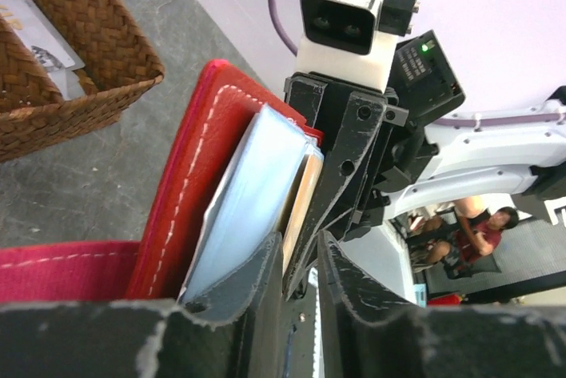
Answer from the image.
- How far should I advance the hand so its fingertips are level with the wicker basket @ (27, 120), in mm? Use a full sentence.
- The fingertips would come level with the wicker basket @ (27, 120) after a forward move of 77 mm.
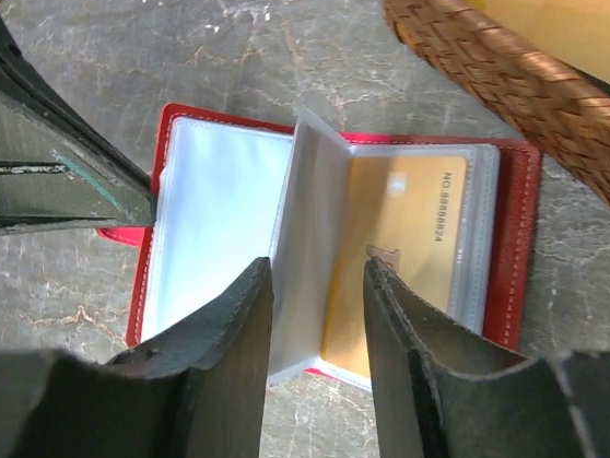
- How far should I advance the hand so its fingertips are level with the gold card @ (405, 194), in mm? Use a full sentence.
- The fingertips would come level with the gold card @ (405, 194) after a forward move of 37 mm.
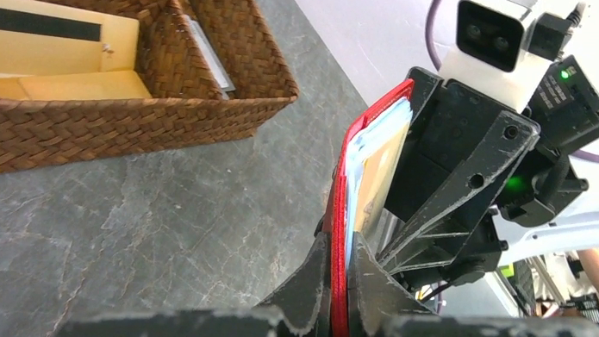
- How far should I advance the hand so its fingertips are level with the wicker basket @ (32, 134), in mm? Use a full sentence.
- The fingertips would come level with the wicker basket @ (32, 134) after a forward move of 73 mm.
